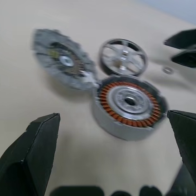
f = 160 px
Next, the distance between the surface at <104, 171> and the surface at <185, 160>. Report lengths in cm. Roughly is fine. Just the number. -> 8
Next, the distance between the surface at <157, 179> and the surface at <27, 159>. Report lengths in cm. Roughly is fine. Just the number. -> 13
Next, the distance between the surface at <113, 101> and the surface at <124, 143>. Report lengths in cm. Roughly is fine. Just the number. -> 4
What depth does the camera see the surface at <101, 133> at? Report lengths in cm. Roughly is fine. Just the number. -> 17
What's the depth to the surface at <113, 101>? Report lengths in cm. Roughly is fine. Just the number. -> 17
